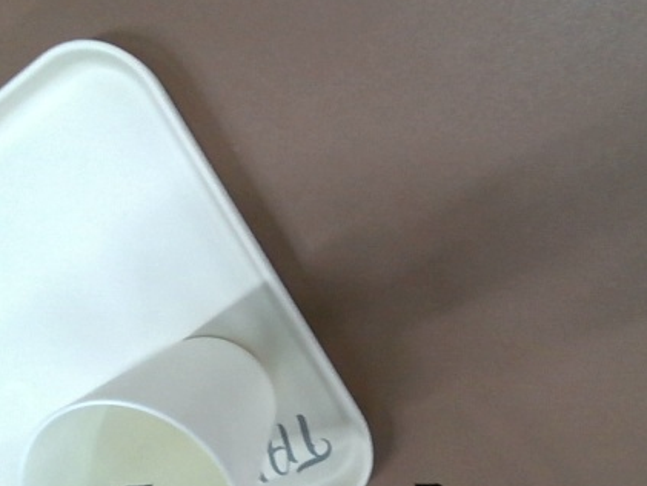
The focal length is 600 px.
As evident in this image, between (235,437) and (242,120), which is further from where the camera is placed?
(242,120)

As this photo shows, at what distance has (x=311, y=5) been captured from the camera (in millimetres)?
223

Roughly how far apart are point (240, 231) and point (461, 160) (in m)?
0.089

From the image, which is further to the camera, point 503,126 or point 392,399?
point 392,399

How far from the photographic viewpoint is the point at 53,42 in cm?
24.3

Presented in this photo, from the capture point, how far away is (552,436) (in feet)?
0.785

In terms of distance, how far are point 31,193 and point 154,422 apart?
109 mm

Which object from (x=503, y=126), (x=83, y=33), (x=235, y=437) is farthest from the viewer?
(x=83, y=33)

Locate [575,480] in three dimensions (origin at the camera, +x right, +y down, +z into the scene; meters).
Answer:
(0.106, 0.100, 0.241)

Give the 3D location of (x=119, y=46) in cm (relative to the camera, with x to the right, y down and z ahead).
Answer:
(-8.0, -7.6, 23.8)

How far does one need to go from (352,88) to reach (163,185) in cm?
8.3

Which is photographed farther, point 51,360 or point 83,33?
point 51,360

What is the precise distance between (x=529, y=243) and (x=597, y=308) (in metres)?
0.036

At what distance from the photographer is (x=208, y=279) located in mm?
244

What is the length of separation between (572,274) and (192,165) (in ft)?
0.499

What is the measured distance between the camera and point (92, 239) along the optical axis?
250mm

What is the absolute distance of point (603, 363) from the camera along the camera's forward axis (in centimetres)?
23.0

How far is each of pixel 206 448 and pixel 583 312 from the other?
150mm

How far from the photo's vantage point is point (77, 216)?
0.249 m

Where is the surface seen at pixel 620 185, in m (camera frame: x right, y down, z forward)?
(0.107, -0.021, 0.216)

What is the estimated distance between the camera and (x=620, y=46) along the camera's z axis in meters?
0.208

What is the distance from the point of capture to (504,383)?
238 millimetres

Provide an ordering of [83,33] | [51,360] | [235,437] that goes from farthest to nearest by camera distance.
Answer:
[51,360] → [83,33] → [235,437]
